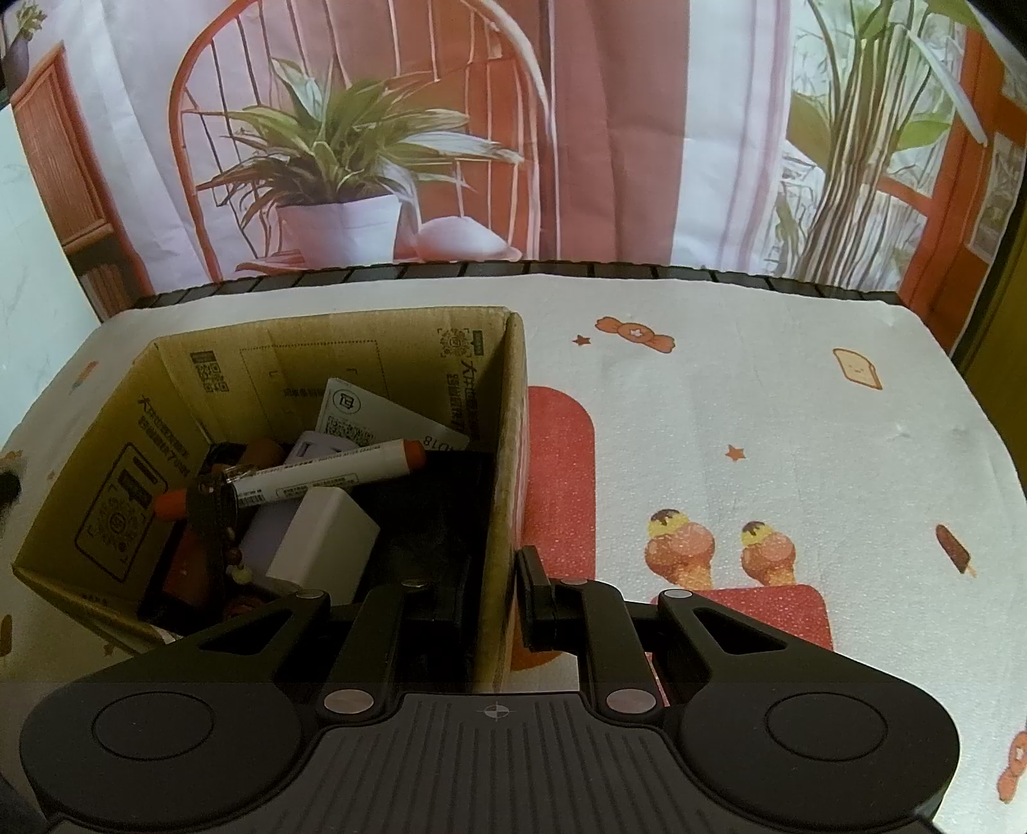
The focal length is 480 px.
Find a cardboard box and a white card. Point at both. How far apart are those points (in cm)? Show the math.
Cardboard box: pixel (237, 383), depth ≈ 19.9 cm
White card: pixel (358, 415), depth ≈ 20.7 cm
Gap in the image plane ≈ 6.2 cm
Depth gap = 20.7 - 19.9 = 0.8 cm
Distance = sqrt(gap in the image plane^2 + depth gap^2) = sqrt(6.2^2 + 0.8^2) = 6.3 cm
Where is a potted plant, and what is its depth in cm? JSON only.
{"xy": [340, 163], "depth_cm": 36.0}
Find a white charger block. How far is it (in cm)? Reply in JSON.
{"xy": [326, 545], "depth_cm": 15.3}
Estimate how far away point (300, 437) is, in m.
0.213
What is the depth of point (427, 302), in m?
0.373
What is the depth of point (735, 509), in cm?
24.5
